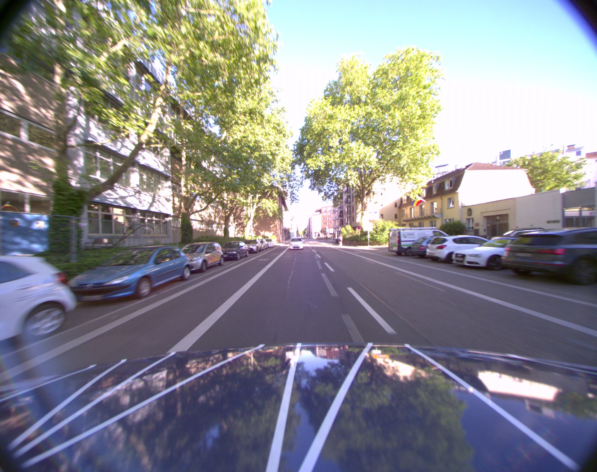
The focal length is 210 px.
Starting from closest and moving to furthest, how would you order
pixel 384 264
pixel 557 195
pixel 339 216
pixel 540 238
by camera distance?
pixel 540 238, pixel 384 264, pixel 557 195, pixel 339 216

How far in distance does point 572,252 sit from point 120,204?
75.1 ft

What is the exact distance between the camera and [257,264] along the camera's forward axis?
13.5 meters

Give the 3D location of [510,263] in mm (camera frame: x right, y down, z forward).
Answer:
(7365, 864, 7320)

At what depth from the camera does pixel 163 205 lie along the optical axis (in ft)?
66.6

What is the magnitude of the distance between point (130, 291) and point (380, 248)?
25.6m

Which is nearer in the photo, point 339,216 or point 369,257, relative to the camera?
point 369,257

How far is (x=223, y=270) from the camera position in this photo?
448 inches

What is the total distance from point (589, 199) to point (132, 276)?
3104 centimetres

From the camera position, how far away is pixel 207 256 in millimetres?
10843

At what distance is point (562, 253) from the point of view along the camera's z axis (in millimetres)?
6183

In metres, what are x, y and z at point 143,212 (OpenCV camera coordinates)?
(-13.36, -2.21, 17.90)

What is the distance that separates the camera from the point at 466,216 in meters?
30.0

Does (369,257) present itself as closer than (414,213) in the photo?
Yes

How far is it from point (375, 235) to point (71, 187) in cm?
2873

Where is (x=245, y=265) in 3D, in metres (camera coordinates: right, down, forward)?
(-3.35, 1.69, 13.05)

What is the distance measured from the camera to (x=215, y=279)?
8951mm

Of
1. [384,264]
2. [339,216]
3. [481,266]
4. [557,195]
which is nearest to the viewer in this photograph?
[481,266]

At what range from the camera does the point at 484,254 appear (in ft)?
29.3

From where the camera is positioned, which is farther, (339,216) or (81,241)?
(339,216)

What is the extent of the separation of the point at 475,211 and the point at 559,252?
91.5ft

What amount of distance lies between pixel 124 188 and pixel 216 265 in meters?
10.8

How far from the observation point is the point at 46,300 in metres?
3.62
